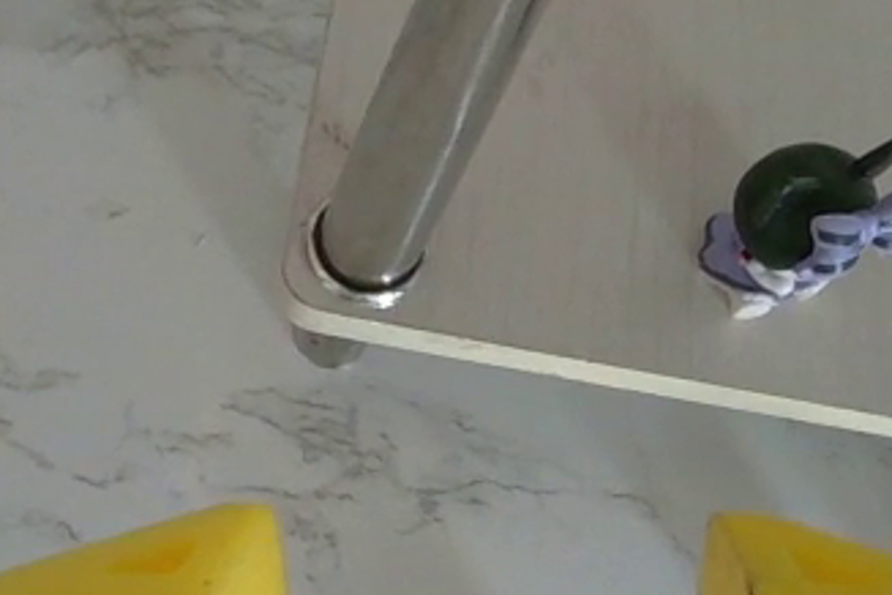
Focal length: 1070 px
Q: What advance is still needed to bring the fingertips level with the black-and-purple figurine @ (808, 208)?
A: Approx. 14.9cm.
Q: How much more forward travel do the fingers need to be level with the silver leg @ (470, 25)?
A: Approx. 8.7cm.
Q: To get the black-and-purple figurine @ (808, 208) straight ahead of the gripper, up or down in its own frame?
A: Down.
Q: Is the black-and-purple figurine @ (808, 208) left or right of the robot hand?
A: Right.
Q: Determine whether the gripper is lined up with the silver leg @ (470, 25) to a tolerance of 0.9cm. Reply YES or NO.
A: NO.
